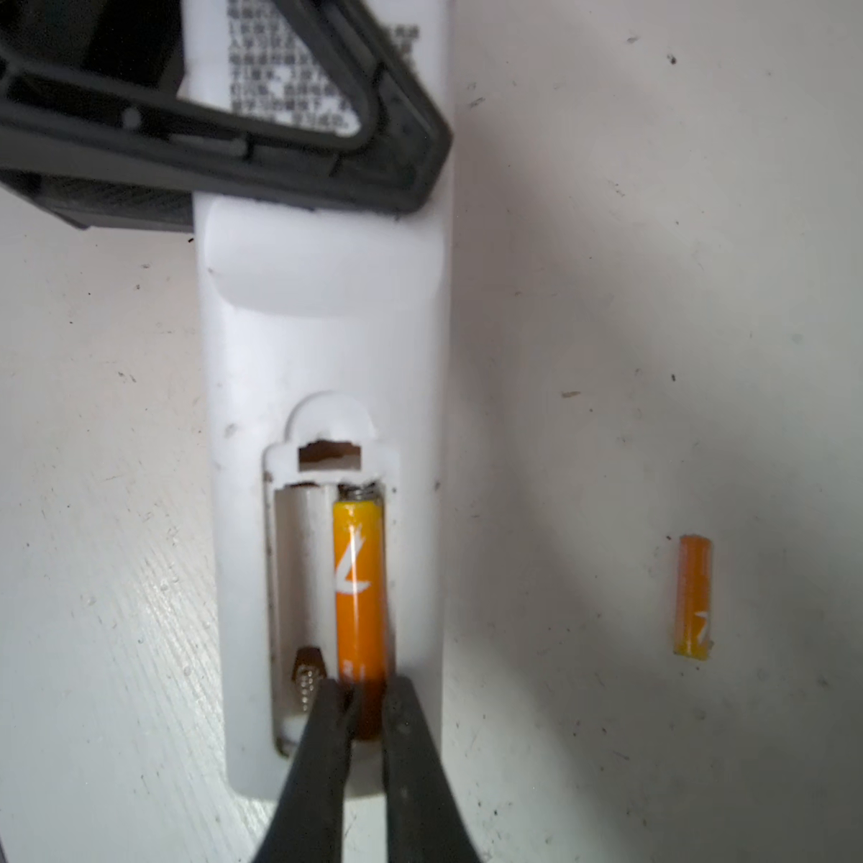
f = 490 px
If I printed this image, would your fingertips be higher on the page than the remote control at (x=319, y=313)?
No.

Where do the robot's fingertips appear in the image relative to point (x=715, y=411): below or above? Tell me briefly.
In the image, the robot's fingertips are below point (x=715, y=411).

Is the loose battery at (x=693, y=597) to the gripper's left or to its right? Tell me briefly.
Going by the photo, right.

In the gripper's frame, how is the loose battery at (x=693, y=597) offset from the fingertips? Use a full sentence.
It's 128 mm to the right, 52 mm down and 75 mm forward.

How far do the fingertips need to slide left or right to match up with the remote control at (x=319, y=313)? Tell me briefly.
Close to 7 mm to the left.

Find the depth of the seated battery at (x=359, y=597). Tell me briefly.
Close to 93 mm.

